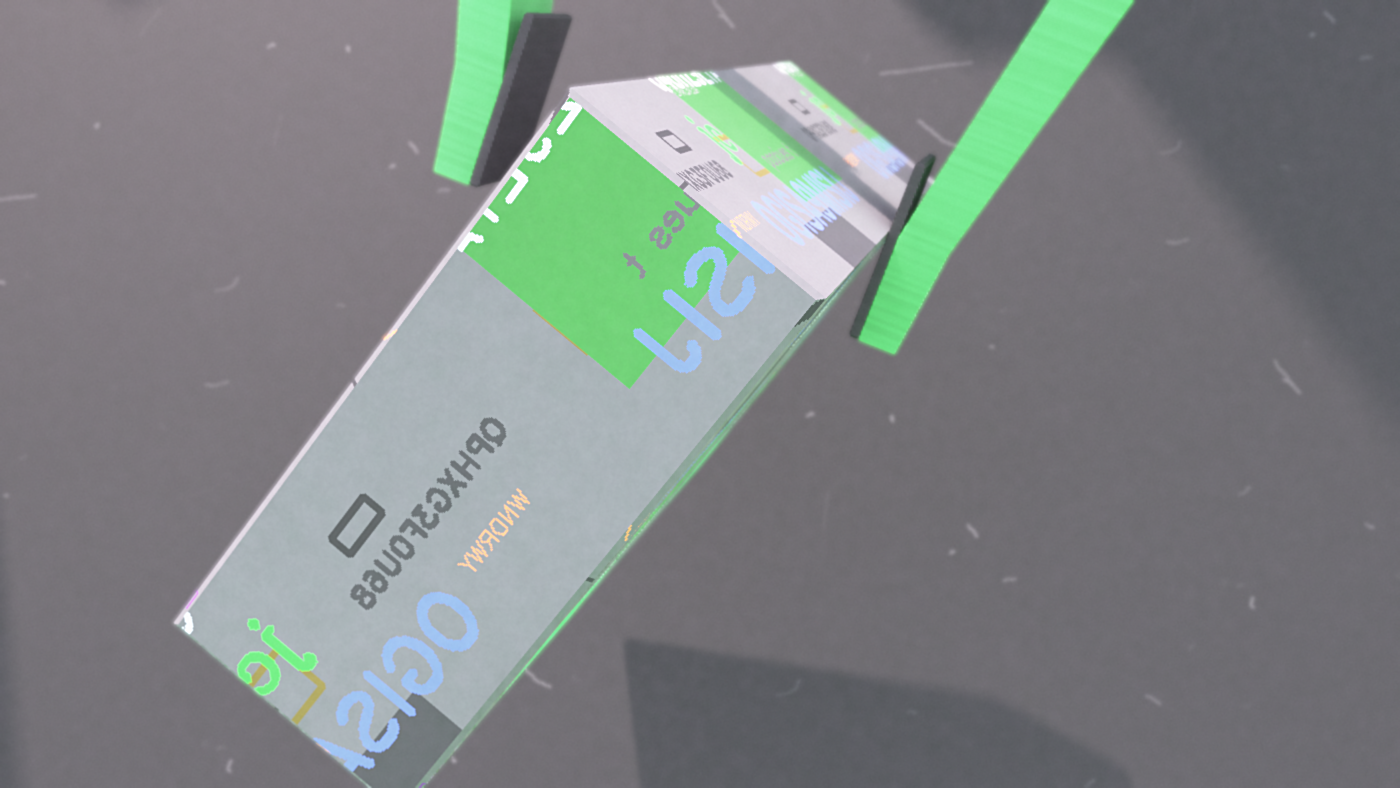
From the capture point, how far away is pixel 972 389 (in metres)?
0.44

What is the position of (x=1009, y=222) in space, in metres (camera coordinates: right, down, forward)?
(0.077, -0.043, 0.450)

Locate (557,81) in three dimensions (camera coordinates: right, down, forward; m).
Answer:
(-0.036, -0.079, 0.461)

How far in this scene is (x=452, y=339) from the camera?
221 millimetres

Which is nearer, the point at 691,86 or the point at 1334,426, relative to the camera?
the point at 691,86

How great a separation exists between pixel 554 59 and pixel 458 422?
10.5cm

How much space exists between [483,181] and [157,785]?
0.613 feet

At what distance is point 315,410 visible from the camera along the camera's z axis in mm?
434

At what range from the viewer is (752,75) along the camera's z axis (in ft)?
1.06

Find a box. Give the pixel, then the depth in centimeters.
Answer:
(544,403), 22.0 centimeters

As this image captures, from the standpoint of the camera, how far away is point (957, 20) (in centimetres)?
46.7

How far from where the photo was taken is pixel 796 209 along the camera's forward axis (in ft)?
0.80

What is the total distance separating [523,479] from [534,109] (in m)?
0.10

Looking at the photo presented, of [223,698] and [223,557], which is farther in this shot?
[223,698]

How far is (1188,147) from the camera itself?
0.46m

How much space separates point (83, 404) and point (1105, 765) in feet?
0.83

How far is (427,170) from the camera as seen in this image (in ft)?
1.49

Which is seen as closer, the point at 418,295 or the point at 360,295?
the point at 418,295
